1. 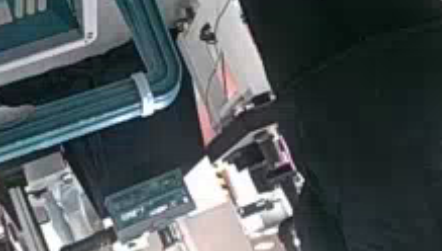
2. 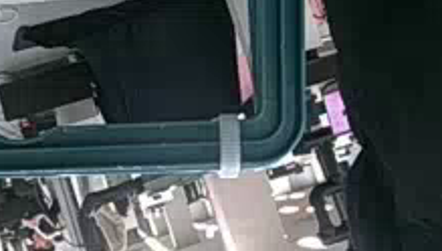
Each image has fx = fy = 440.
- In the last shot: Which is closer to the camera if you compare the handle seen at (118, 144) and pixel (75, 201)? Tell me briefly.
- The handle seen at (118, 144), it seems.
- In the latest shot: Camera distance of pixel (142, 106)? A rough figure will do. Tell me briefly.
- 238 centimetres.
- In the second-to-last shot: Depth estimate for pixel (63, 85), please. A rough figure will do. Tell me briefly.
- Roughly 227 centimetres.
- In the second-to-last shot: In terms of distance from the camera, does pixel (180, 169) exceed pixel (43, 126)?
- yes
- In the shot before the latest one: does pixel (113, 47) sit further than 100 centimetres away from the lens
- yes
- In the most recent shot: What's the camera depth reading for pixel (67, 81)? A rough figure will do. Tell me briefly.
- Roughly 258 centimetres from the viewpoint.
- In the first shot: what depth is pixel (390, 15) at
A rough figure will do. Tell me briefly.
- Its depth is about 97 centimetres.
